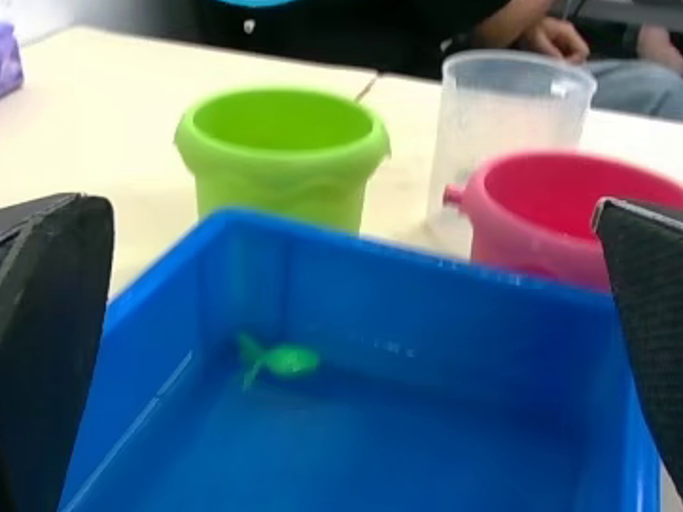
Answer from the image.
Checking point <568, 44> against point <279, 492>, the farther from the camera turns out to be point <568, 44>.
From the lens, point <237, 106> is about 45.8 cm away.
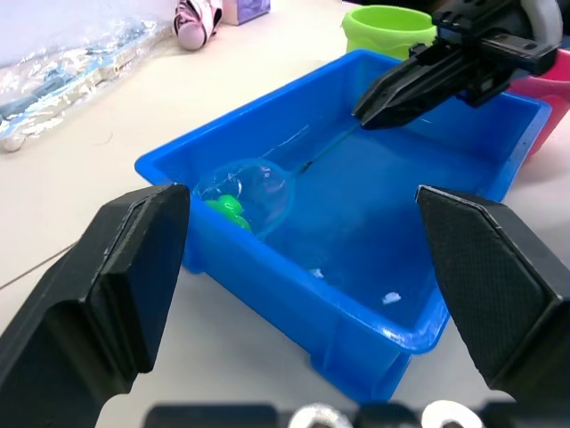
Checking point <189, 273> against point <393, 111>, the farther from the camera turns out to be point <189, 273>.
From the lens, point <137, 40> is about 55.6 cm away.
